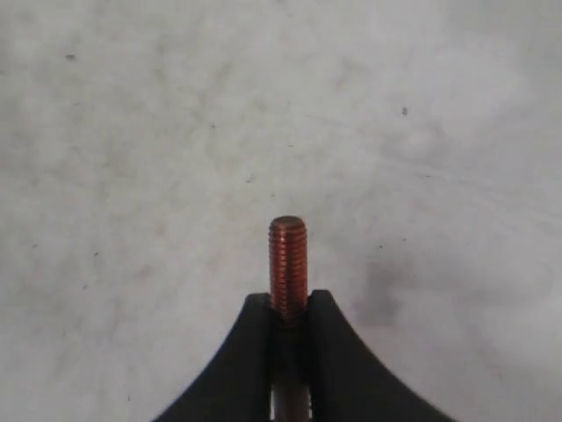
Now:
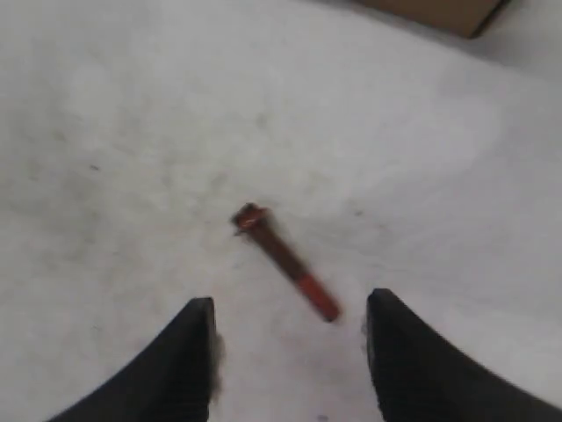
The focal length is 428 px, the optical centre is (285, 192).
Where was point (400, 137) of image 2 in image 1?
out of view
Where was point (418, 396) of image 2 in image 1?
on the gripper
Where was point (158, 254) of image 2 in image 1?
[157, 172]
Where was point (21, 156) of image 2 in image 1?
out of view
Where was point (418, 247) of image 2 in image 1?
[489, 137]
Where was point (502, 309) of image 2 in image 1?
out of view
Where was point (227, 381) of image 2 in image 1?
hidden
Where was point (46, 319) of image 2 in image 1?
[40, 256]
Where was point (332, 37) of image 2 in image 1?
out of view
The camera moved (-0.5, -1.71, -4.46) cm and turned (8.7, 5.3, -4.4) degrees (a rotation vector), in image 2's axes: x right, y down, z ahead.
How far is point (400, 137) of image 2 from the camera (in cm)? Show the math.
Same point in image 1: out of view, so can't triangulate
Depth ~ 20.8 cm
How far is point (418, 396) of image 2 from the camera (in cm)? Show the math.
Same point in image 1: it moves with the camera, so can't triangulate
Depth ~ 8.1 cm
